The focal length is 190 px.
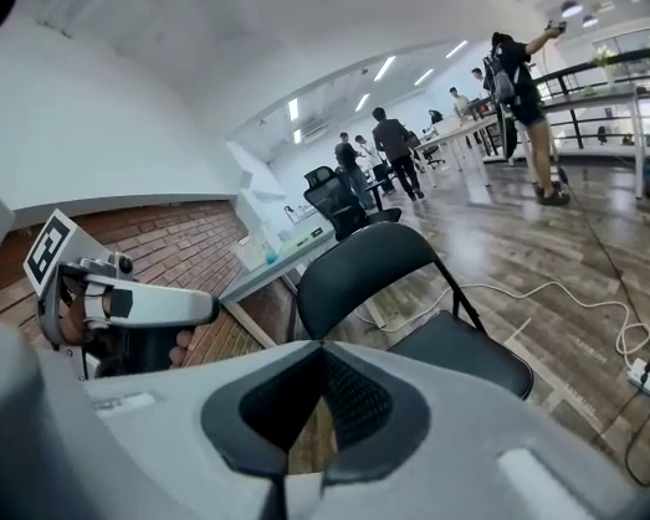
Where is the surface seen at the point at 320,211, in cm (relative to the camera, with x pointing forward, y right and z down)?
(174.7, -4.8, -46.3)

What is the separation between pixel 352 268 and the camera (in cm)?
52.8

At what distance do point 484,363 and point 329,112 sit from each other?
6326mm

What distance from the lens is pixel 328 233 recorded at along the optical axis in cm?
93.5

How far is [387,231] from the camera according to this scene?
0.536 meters

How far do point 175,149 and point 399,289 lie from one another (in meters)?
2.120

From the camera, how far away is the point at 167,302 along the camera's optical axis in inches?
4.05

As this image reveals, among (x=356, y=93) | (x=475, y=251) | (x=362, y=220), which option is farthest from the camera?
(x=356, y=93)

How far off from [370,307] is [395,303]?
11.35 inches

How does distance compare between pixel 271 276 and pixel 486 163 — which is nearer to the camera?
pixel 271 276

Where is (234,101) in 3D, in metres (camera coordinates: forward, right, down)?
(1.678, -1.103, -1.899)

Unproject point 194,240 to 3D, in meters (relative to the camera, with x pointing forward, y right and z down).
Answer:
(1.112, -0.882, -0.125)

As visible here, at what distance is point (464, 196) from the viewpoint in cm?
200.9

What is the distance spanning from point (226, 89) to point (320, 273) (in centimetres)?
263.9

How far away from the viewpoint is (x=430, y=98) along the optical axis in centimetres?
400.4

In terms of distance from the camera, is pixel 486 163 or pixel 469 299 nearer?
pixel 469 299

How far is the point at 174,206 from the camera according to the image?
41.02 inches

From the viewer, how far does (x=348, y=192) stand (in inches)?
74.64

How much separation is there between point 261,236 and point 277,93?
197.2cm

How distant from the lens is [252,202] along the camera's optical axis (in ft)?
7.057

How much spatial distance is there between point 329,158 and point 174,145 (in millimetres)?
4875

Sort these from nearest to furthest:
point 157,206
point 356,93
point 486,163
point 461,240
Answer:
1. point 157,206
2. point 461,240
3. point 486,163
4. point 356,93

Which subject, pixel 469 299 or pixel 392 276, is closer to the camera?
pixel 392 276
